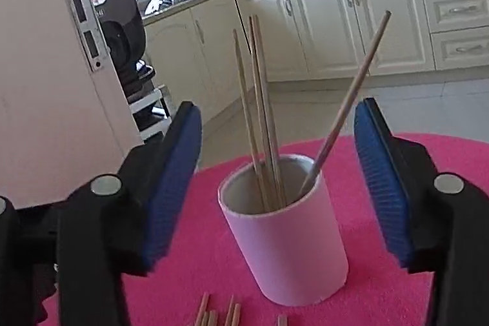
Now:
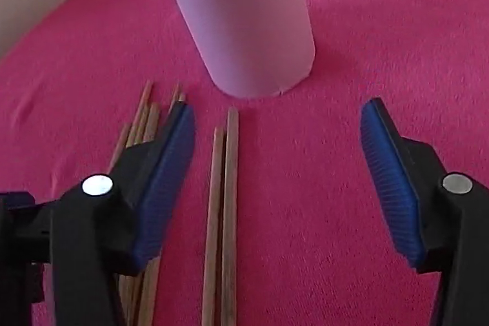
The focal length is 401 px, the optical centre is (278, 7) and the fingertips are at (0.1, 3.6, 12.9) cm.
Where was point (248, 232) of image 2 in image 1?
out of view
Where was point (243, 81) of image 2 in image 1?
[289, 293]
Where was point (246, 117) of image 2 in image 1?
[293, 322]
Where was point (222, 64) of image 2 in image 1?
[272, 281]
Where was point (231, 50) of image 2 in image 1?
[279, 271]
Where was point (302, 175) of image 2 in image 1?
out of view
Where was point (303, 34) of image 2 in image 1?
[338, 254]
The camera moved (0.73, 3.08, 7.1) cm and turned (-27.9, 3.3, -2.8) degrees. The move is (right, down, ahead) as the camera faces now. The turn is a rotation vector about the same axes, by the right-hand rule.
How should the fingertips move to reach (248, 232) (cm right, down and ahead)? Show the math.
Match in image 1: out of view, so can't triangulate
Depth by eye ≈ 18.3 cm
Right of the camera ≈ -1.5 cm
Down from the camera ≈ 11.6 cm
From the fingertips = (right, down, depth) − fingertips = (-1.5, 11.6, 18.3) − (0.1, 3.6, 12.9) = (-1.6, 8.0, 5.4) cm
If I closed now, would that point be between the fingertips? no
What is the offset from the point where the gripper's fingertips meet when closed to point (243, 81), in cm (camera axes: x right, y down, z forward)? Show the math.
Match in image 1: (289, 293)
Lens distortion: too large to triangulate
Depth by eye ≈ 24.9 cm
Right of the camera = (x − centre x) × depth / focal length = (243 − 278) × 24.9 / 401 = -2.2 cm
Down from the camera = (y − centre y) × depth / focal length = (81 − 7) × 24.9 / 401 = 4.6 cm
From the fingertips = (right, down, depth) − fingertips = (-2.2, 4.6, 24.9) − (0.1, 3.6, 12.9) = (-2.3, 1.0, 12.0) cm
If I closed now, would that point be between the fingertips? no
